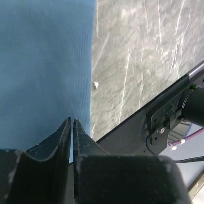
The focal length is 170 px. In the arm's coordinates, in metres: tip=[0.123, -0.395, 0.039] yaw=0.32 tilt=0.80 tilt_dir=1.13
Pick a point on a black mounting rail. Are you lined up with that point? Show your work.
Black mounting rail: pixel (143, 123)
Going straight down, the gripper lands at: (62, 116)
Error right in the picture ≈ 0.143 m
Error up in the picture ≈ -0.047 m
Picture right, in the arm's axes = (cos(yaw), sin(yaw)) = (cos(0.32), sin(0.32)) = (0.949, 0.315)
Picture up, in the arm's axes = (-sin(yaw), cos(yaw)) = (-0.315, 0.949)
Move = error right · picture right + error up · picture up = 0.143 · (0.949, 0.315) + (-0.047) · (-0.315, 0.949) = (0.151, 0.000) m
Target = tip + move = (0.123, -0.395) + (0.151, 0.000) = (0.274, -0.395) m
Length of the move = √(0.151² + 0.000²) = 0.151 m
Lined up (within 0.02 m)? 0.151 ≥ 0.02, so no
